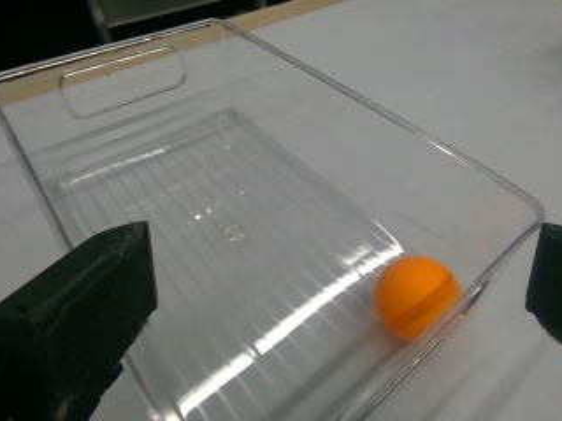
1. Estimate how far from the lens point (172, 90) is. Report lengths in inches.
14.6
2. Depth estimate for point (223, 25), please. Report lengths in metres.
0.280
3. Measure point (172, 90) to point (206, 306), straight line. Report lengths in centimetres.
23.8
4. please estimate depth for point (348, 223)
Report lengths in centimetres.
25.2
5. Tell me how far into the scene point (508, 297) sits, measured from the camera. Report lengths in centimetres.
21.2
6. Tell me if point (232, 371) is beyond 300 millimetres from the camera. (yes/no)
no
